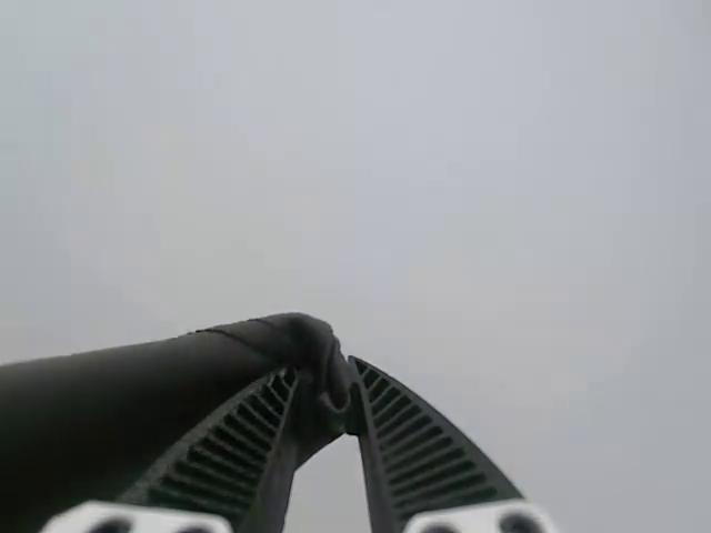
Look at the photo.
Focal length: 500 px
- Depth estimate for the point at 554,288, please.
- About 0.370 m.
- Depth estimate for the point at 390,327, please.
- About 0.375 m.
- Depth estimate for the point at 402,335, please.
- About 0.375 m.
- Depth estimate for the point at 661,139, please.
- About 0.358 m.
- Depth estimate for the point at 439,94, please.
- About 0.364 m.
